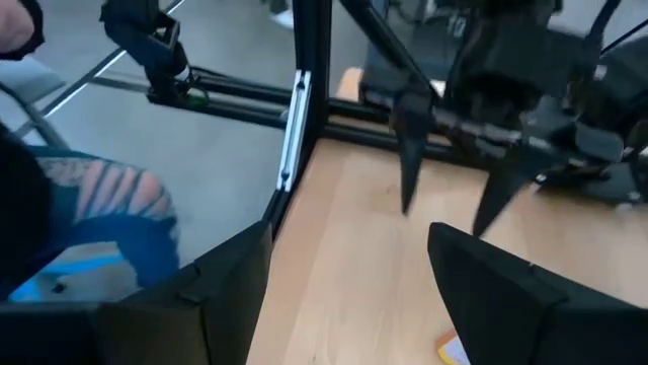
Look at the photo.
<question>Distance, please: fingertips to the black frame rail located at (318, 89).</question>
<answer>35.3 centimetres.</answer>
